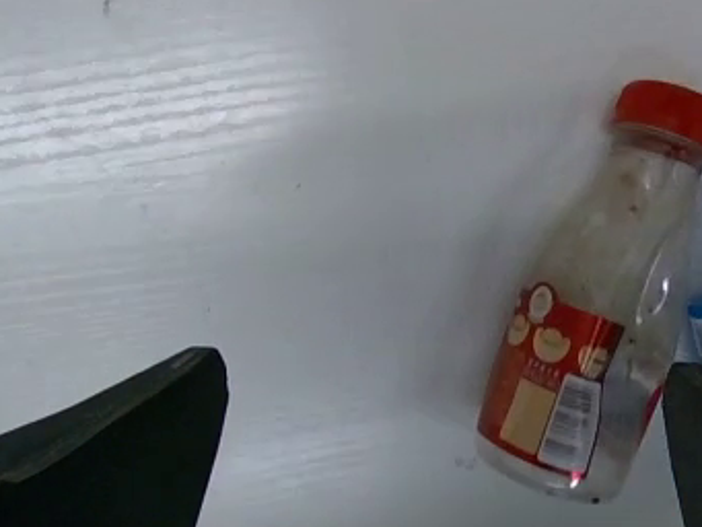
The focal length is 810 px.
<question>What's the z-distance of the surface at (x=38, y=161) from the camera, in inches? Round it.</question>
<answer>~12in</answer>
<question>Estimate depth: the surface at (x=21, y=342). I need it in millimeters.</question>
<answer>~302mm</answer>
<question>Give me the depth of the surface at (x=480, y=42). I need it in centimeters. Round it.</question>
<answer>~30cm</answer>
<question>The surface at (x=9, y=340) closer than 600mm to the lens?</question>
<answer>yes</answer>
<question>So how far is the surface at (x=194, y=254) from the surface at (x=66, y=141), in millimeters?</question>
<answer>~56mm</answer>
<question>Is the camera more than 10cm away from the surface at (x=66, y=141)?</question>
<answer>yes</answer>
